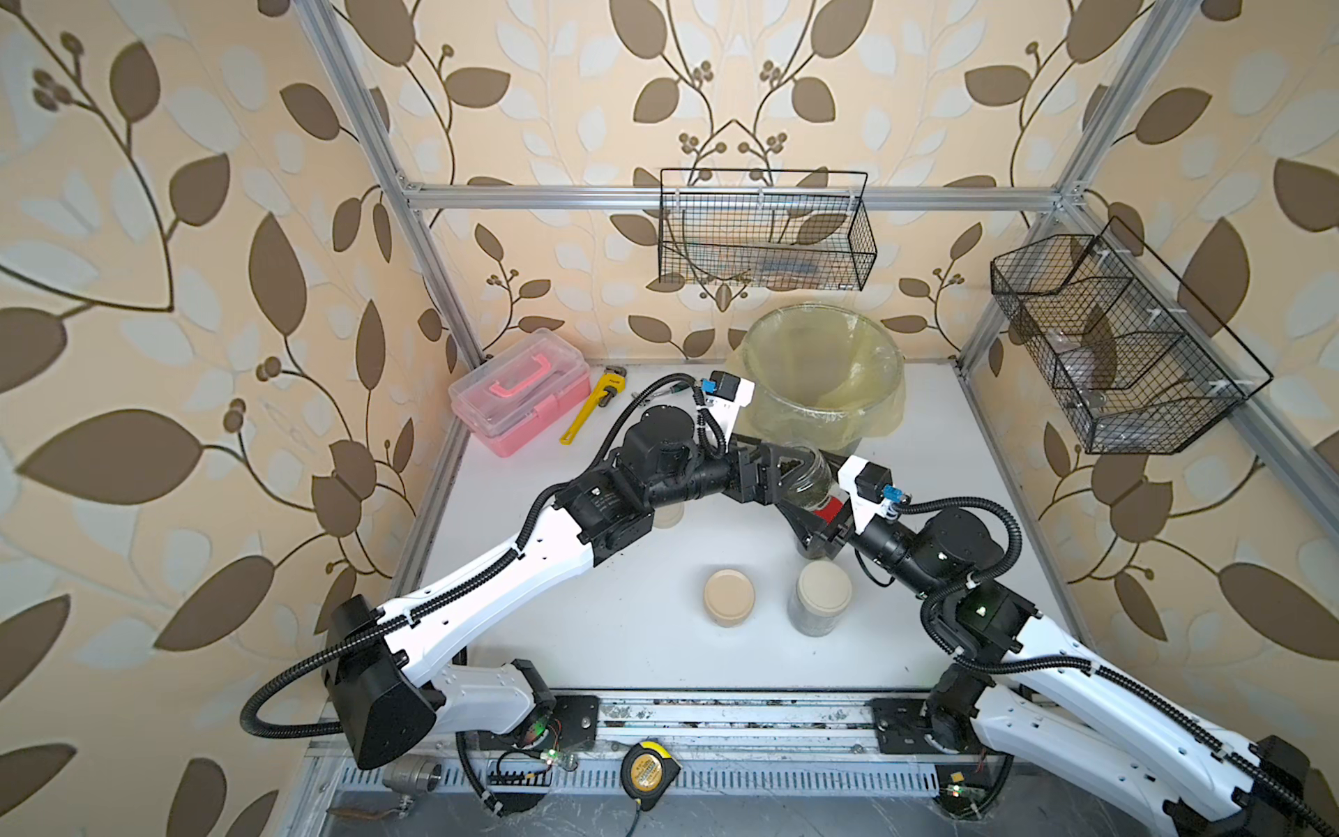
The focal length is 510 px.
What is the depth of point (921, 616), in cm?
54.9
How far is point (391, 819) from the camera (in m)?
0.69
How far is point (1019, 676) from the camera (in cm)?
51.4
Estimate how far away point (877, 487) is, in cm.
52.0
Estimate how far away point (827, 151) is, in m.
0.88
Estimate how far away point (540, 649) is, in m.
0.86
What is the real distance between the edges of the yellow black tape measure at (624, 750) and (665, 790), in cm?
7.2
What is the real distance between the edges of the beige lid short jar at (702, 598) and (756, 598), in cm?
8.5
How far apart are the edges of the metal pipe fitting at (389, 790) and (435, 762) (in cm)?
6.3
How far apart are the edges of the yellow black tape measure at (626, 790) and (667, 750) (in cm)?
7.1
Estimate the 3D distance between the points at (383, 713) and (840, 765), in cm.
62.3
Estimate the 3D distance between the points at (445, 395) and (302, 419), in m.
0.31
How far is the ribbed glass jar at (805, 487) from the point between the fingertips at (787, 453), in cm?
5.9
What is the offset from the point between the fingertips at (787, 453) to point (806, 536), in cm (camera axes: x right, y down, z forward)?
1.8, 9.8, -3.1
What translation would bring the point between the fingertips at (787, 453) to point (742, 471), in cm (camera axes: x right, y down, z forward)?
-6.6, 1.4, -8.6
